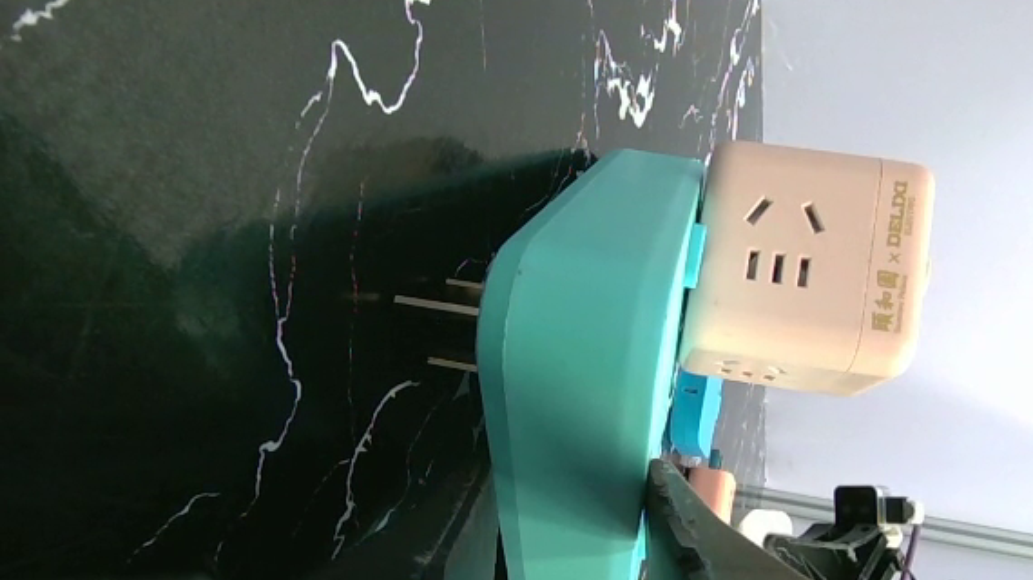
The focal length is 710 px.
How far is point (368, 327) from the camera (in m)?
0.124
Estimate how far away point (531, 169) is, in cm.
17.6
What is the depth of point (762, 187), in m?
0.178
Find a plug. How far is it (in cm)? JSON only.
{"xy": [807, 296], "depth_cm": 17.3}
